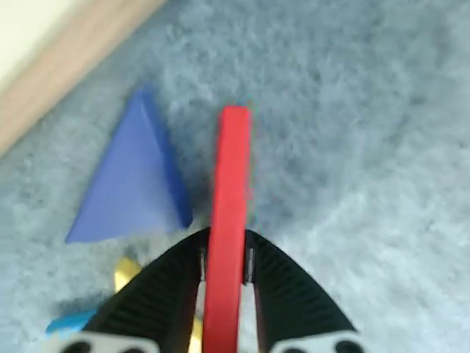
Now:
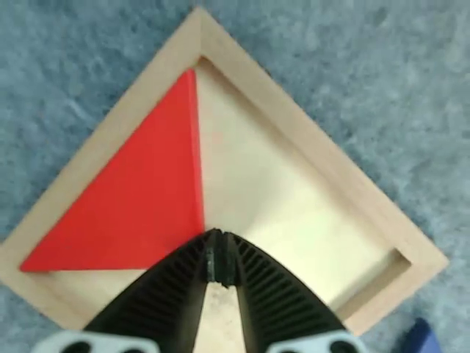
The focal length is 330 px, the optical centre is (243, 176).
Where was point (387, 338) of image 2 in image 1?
[108, 108]
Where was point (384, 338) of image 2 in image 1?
[104, 107]
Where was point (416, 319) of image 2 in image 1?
[145, 88]
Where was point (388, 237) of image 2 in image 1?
out of view
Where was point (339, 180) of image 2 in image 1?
out of view
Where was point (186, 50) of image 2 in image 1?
out of view
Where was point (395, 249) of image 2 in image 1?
out of view
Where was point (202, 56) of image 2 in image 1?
out of view
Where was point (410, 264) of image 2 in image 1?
out of view
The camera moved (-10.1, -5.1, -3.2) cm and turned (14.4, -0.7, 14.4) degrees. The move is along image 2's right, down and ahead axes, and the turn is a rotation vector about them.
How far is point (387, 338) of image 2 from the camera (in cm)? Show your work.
Same point in image 1: (108, 108)
Lens distortion: small
Without the rotation = (108, 108) rotated by (-14.4, 0.7, -14.4) degrees = (111, 226)
Disparity in x = 111 − 387 = -276 px
Pixels from centre = 111 − 243 = -132 px
Depth = (focal length × move right − pixels from centre × move ahead) ÷ disparity = (330 × (-10.1) − (-132) × (-3.2)) ÷ (-276) = (-3333 − 422.4) ÷ (-276) = -3755.4 ÷ (-276) = 13.6 cm
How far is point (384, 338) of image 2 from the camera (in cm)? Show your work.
Same point in image 1: (104, 107)
Lens distortion: small
Without the rotation = (104, 107) rotated by (-14.4, 0.7, -14.4) degrees = (107, 226)
Disparity in x = 107 − 384 = -277 px
Pixels from centre = 107 − 243 = -136 px
Depth = (focal length × move right − pixels from centre × move ahead) ÷ disparity = (330 × (-10.1) − (-136) × (-3.2)) ÷ (-277) = (-3333 − 435.2) ÷ (-277) = -3768.2 ÷ (-277) = 13.6 cm
